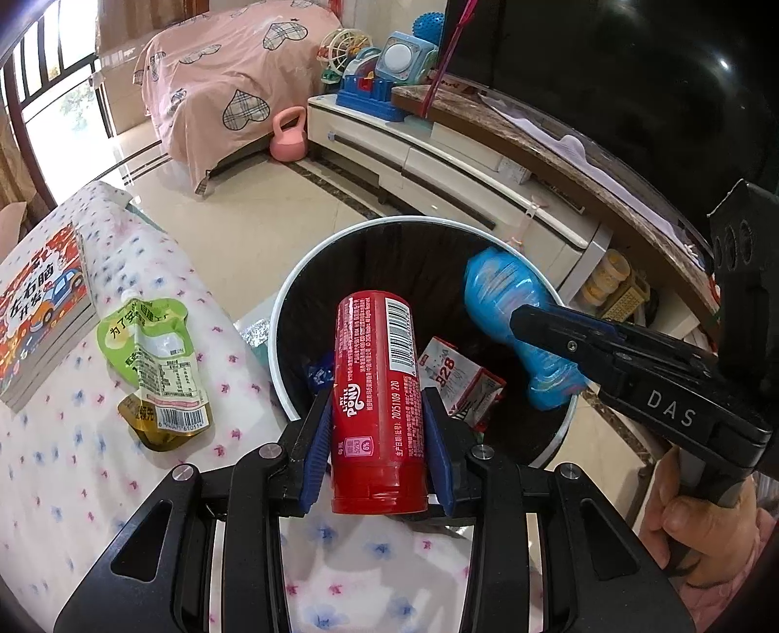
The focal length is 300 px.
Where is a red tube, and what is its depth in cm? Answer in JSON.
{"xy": [377, 403], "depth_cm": 9.7}
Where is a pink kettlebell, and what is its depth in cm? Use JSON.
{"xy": [287, 143], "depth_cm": 112.0}
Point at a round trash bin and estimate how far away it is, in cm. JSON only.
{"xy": [415, 258], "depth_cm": 24.8}
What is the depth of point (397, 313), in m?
0.120
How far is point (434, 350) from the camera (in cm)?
25.0
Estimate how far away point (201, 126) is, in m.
0.843
